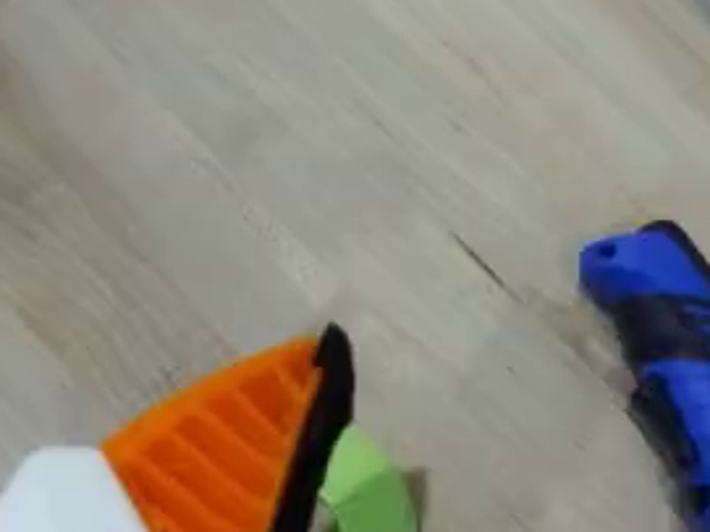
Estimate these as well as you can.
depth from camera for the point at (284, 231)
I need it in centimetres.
I'd say 38.0cm.
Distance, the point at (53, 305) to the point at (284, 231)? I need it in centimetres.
~8.5cm
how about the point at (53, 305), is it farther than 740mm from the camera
No.
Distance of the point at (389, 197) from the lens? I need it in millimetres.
About 383mm.
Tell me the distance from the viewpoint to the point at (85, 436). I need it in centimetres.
35.5cm, roughly.
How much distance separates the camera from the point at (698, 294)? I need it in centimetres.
Close to 33.0cm.
